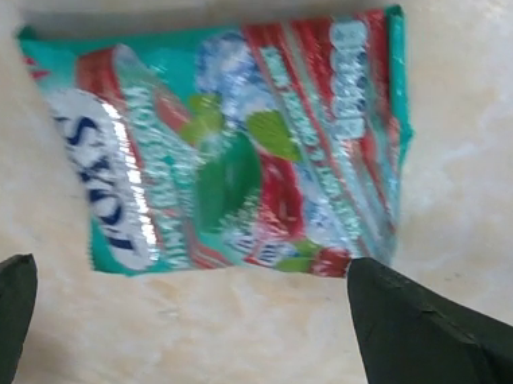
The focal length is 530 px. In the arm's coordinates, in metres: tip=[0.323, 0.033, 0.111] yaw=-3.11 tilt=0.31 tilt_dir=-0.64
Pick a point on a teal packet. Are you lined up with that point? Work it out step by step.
Teal packet: pixel (233, 146)
Where the gripper would land: (241, 133)
Offset right in the image ≈ -0.002 m
Offset up in the image ≈ -0.007 m
Image right, in the arm's axes = (cos(yaw), sin(yaw)) = (cos(-3.11), sin(-3.11)) = (-1.000, -0.032)
Image up, in the arm's axes = (-sin(yaw), cos(yaw)) = (0.032, -1.000)
Move = offset right * image right + offset up * image up = -0.002 * (-1.000, -0.032) + (-0.007) * (0.032, -1.000) = (0.002, 0.007) m
Target = tip + move = (0.323, 0.033) + (0.002, 0.007) = (0.325, 0.040) m
Length of the move = sqrt(0.002^2 + 0.007^2) = 0.007 m
Lined up (within 0.02 m)? 0.007 < 0.02, so yes
